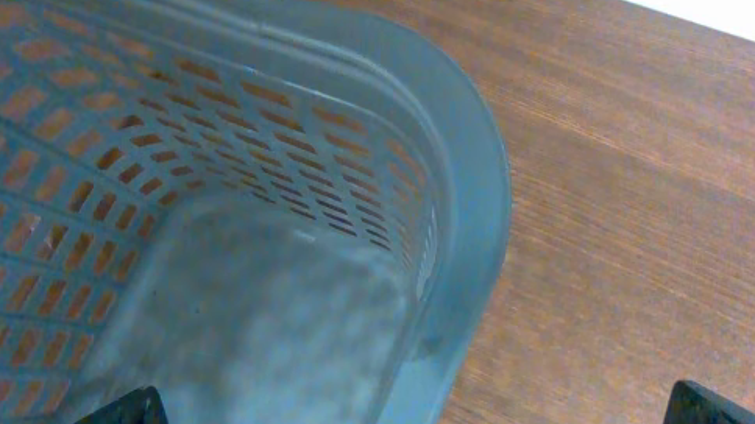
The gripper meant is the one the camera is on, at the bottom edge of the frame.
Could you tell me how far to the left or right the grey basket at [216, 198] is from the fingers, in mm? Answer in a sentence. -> In the left-right direction, the grey basket at [216, 198] is displaced from the claw by 174 millimetres to the left.
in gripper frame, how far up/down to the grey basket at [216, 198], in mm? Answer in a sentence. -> For the arm to point straight at the grey basket at [216, 198], its up/down shift in the gripper's frame is 91 millimetres down.
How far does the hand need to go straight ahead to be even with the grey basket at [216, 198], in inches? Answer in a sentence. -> The fingertips would draw even with the grey basket at [216, 198] after a forward move of 13.0 inches.
